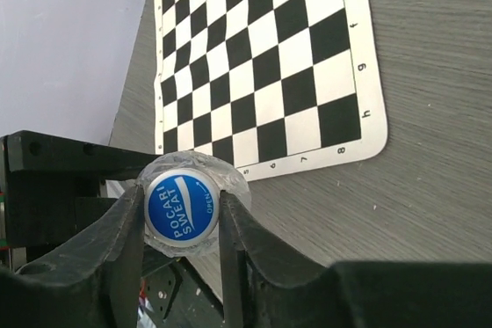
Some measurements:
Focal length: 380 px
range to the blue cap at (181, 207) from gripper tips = 13 mm
